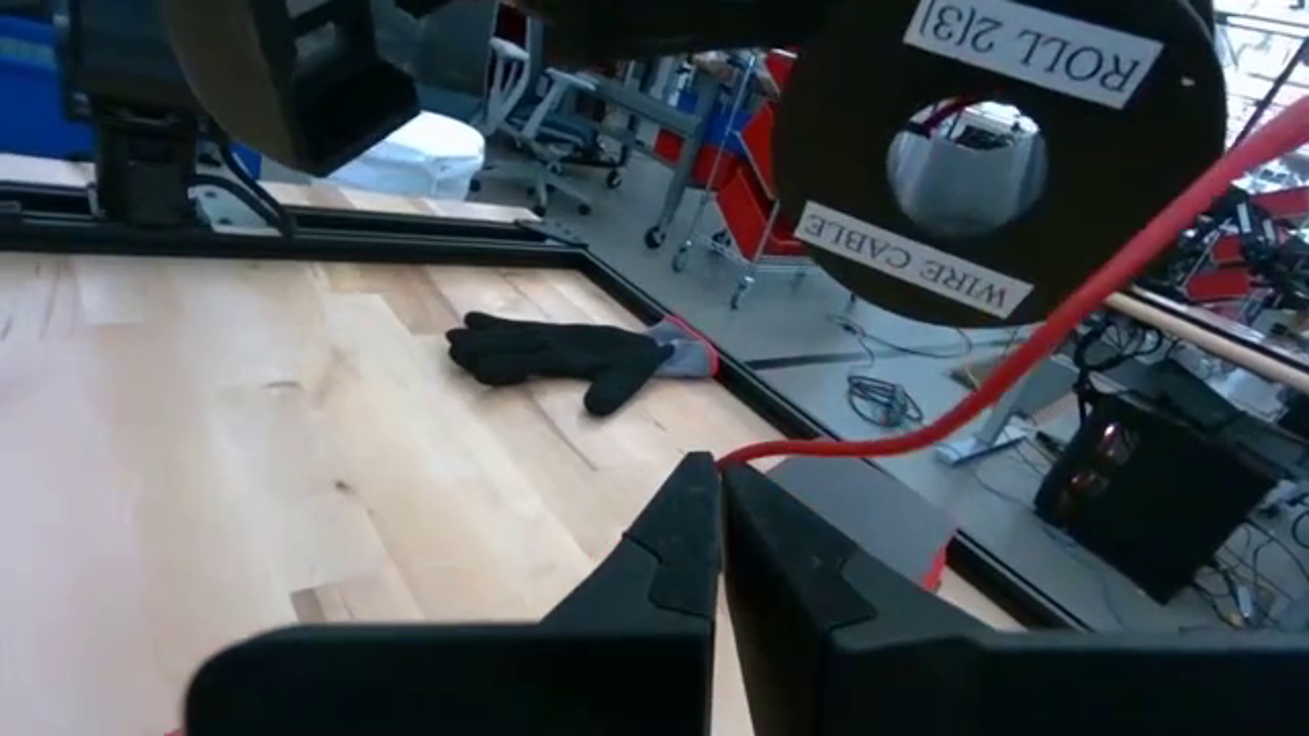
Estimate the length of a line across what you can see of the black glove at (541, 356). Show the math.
Physical size ≈ 15.0 cm
Endpoints: (446, 334), (647, 381)
Apparent size = √((647 - 446)² + (381 - 334)²) = 206 px
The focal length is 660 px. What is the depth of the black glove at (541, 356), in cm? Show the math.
Distance = focal length × physical size / apparent size = 660 × 15.0 / 206 = 48.1 cm
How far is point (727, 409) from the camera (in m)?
0.53
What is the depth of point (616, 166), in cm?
409.3
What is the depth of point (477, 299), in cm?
56.0
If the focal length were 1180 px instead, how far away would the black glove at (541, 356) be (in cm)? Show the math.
Distance = focal length × physical size / apparent size = 1180 × 15.0 / 206 = 85.9 cm
